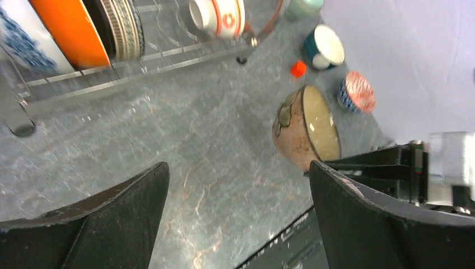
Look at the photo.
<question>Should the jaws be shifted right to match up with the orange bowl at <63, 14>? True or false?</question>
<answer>false</answer>
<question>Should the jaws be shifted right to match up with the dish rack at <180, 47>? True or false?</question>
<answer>false</answer>
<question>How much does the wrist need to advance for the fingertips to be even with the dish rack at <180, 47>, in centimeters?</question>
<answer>32.8 centimeters along the approach axis.</answer>
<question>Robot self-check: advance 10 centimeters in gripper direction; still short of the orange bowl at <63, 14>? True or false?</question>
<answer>true</answer>
